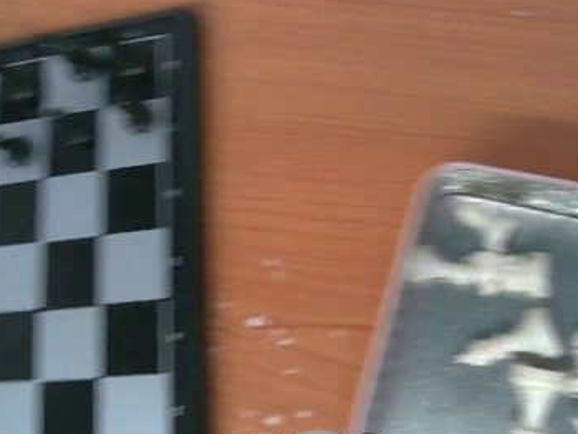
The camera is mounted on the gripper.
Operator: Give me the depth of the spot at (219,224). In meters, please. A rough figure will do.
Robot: 0.30 meters
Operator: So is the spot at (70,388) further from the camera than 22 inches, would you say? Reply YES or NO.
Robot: NO
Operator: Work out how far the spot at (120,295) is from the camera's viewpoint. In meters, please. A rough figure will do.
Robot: 0.29 meters
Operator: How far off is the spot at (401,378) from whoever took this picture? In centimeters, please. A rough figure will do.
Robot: 26 centimeters
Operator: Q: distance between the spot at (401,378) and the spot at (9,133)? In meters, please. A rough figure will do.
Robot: 0.22 meters
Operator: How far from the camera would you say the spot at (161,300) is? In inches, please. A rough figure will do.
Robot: 11 inches
